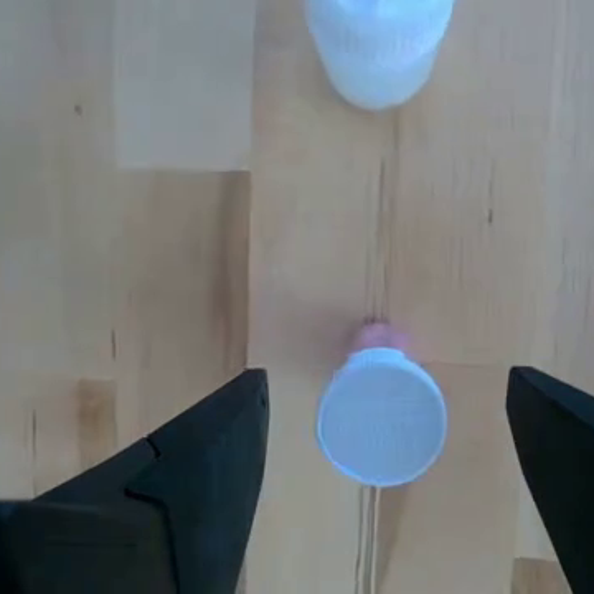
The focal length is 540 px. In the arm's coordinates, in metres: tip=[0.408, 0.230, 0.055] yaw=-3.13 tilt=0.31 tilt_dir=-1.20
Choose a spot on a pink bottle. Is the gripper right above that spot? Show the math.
Pink bottle: at (380, 423)
Where the gripper would land: (398, 390)
Error right in the image ≈ -0.004 m
Error up in the image ≈ -0.006 m
Image right, in the arm's axes = (cos(yaw), sin(yaw)) = (cos(-3.13), sin(-3.13)) = (-1.000, -0.012)
Image up, in the arm's axes = (-sin(yaw), cos(yaw)) = (0.012, -1.000)
Move = error right × image right + error up × image up = -0.004 × (-1.000, -0.012) + (-0.006) × (0.012, -1.000) = (0.004, 0.006) m
Goal = tip + move = (0.408, 0.230) + (0.004, 0.006) = (0.412, 0.236) m
Length of the move = √(0.004² + 0.006²) = 0.007 m
Lined up (within 0.02 m)? 0.007 < 0.02, so yes
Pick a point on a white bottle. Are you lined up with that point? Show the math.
White bottle: at (377, 42)
Where the gripper would land: (398, 390)
Error right in the image ≈ -0.005 m
Error up in the image ≈ 0.069 m
Image right, in the arm's axes = (cos(yaw), sin(yaw)) = (cos(-3.13), sin(-3.13)) = (-1.000, -0.012)
Image up, in the arm's axes = (-sin(yaw), cos(yaw)) = (0.012, -1.000)
Move = error right × image right + error up × image up = -0.005 × (-1.000, -0.012) + 0.069 × (0.012, -1.000) = (0.006, -0.069) m
Goal = tip + move = (0.408, 0.230) + (0.006, -0.069) = (0.414, 0.161) m
Length of the move = √(0.006² + (-0.069)²) = 0.069 m
Lined up (within 0.02 m)? 0.069 ≥ 0.02, so no
